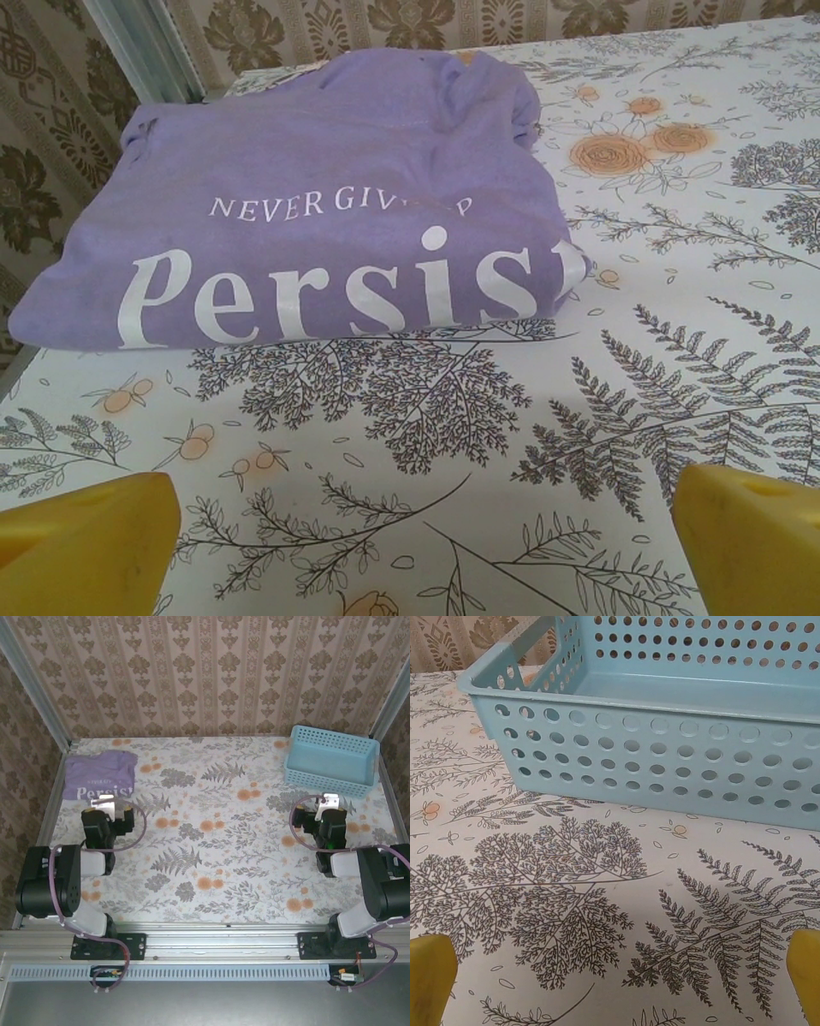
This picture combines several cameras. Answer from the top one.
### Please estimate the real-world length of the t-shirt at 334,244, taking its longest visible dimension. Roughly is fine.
225 mm

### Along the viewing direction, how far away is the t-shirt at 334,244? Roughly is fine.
198 mm

